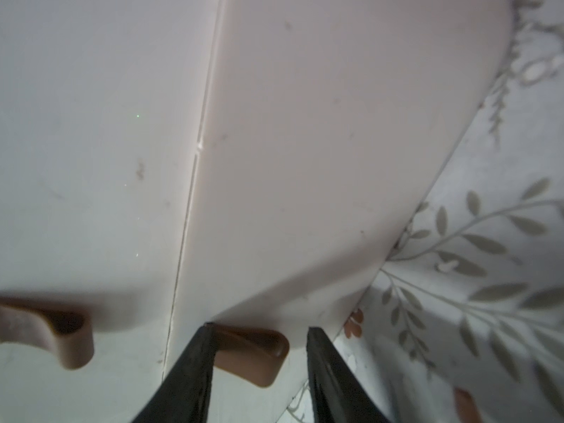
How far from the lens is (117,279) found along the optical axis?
77 mm

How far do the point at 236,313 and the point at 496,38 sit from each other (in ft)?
0.380

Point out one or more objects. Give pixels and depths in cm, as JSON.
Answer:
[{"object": "brown handle", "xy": [253, 357], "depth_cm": 10.3}]

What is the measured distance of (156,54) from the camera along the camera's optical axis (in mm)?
50

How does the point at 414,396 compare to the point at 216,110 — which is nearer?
the point at 216,110

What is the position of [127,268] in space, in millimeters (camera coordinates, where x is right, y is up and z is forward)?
(-53, -18, 76)

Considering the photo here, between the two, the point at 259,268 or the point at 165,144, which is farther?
the point at 259,268

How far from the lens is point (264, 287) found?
9.3cm

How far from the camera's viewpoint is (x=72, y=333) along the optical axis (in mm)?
76

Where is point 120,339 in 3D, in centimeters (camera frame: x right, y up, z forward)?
(-6.7, -4.9, 9.2)

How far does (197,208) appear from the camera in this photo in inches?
2.81

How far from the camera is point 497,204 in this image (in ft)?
0.221

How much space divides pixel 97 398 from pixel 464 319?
155mm

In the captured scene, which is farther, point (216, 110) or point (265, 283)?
point (265, 283)

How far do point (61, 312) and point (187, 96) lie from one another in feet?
0.277

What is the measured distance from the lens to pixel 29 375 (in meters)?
0.090

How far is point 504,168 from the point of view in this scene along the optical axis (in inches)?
2.64

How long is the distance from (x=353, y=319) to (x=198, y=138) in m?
0.096
